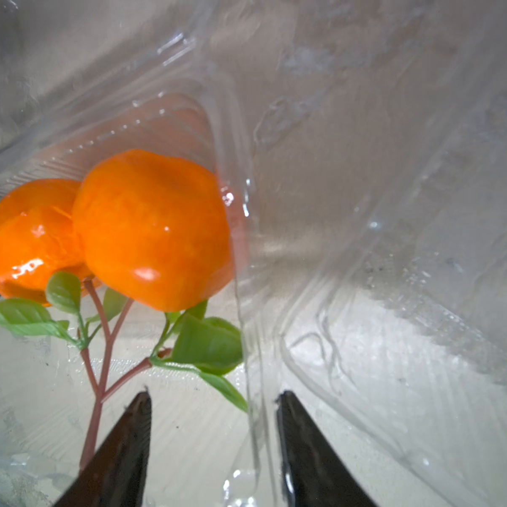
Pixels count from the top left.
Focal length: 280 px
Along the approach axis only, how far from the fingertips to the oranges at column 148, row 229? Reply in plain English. 26 mm more.
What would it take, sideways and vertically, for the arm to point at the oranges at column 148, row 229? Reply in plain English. 23 mm to the left and 51 mm up, then it's aligned.
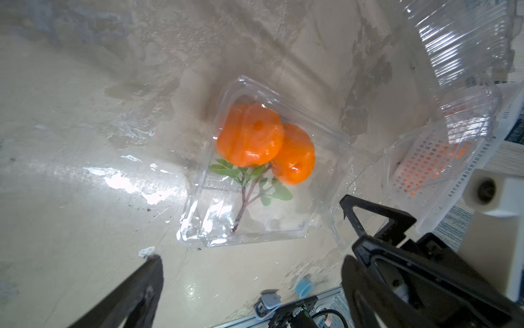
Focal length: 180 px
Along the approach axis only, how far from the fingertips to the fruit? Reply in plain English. 91 mm more.
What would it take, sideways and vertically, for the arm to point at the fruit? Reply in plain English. 4 mm to the left and 32 mm up, then it's aligned.
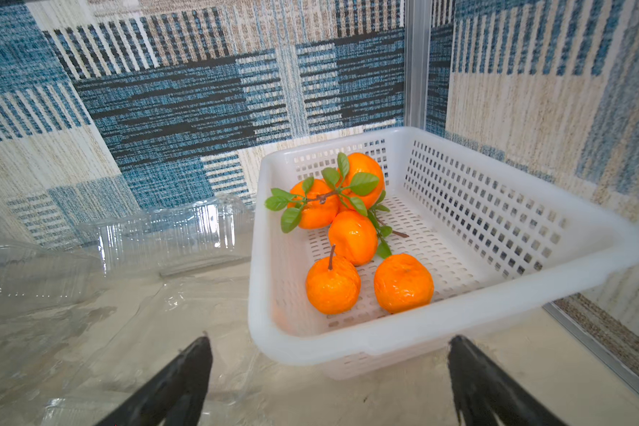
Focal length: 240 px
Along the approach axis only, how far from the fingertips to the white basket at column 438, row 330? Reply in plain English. 28 mm more.
